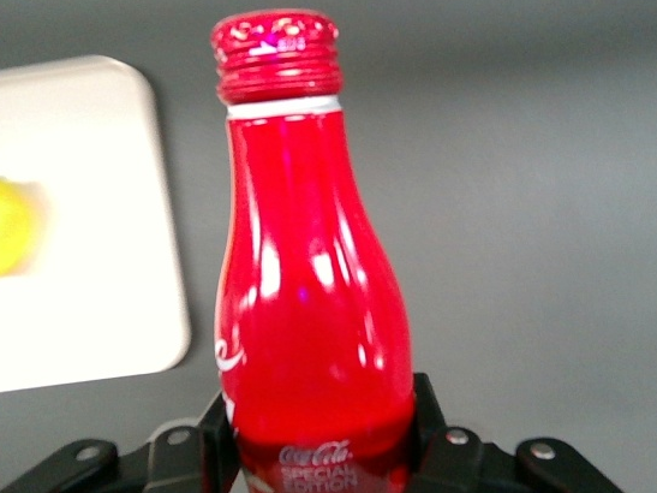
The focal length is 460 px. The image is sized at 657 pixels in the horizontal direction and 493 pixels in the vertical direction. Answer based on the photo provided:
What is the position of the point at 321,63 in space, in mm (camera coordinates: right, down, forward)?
(-1, -39, 97)

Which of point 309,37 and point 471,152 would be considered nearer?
point 309,37

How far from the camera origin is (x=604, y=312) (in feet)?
1.260

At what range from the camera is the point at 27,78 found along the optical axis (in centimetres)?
40.7

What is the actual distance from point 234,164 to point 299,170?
0.016 m

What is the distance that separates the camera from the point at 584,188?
378 millimetres

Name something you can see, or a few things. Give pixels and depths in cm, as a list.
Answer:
- bottle (308, 269): 10.1 cm

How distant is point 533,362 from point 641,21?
30.3 centimetres

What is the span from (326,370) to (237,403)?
0.98 inches

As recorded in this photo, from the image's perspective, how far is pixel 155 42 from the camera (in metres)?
0.398

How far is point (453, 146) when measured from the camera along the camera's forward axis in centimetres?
38.4

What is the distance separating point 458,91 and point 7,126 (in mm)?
389

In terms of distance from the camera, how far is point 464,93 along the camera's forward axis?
1.249 feet

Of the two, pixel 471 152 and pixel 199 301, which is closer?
pixel 471 152

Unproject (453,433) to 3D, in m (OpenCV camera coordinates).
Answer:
(0.029, 0.043, 0.105)

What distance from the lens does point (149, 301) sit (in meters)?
0.412

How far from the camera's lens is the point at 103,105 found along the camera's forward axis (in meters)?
0.404
